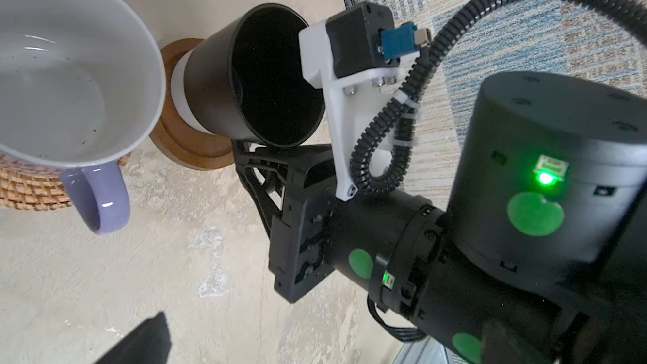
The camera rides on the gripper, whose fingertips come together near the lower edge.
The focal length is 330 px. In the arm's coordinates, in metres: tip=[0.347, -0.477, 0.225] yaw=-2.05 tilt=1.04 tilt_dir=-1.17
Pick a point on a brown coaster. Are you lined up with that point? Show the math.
Brown coaster: pixel (188, 146)
Going straight down, the gripper lands at: (102, 287)
Error right in the image ~ 0.044 m
Error up in the image ~ 0.103 m
Image right, in the arm's axes = (cos(yaw), sin(yaw)) = (cos(-2.05), sin(-2.05)) = (-0.461, -0.887)
Image up, in the arm's axes = (-sin(yaw), cos(yaw)) = (0.887, -0.461)
Move = error right * image right + error up * image up = 0.044 * (-0.461, -0.887) + 0.103 * (0.887, -0.461) = (0.071, -0.087) m
Goal = tip + move = (0.347, -0.477) + (0.071, -0.087) = (0.418, -0.564) m
Length of the move = sqrt(0.071**2 + (-0.087)**2) = 0.112 m
Lined up (within 0.02 m)? 0.112 >= 0.02, so no
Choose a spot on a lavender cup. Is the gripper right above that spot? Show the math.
Lavender cup: pixel (42, 63)
Going straight down, the gripper lands at: (102, 287)
Error right in the image ~ -0.057 m
Error up in the image ~ 0.135 m
Image right, in the arm's axes = (cos(yaw), sin(yaw)) = (cos(-2.05), sin(-2.05)) = (-0.461, -0.887)
Image up, in the arm's axes = (-sin(yaw), cos(yaw)) = (0.887, -0.461)
Move = error right * image right + error up * image up = -0.057 * (-0.461, -0.887) + 0.135 * (0.887, -0.461) = (0.146, -0.012) m
Goal = tip + move = (0.347, -0.477) + (0.146, -0.012) = (0.493, -0.489) m
Length of the move = sqrt(0.146**2 + (-0.012)**2) = 0.146 m
Lined up (within 0.02 m)? 0.146 >= 0.02, so no
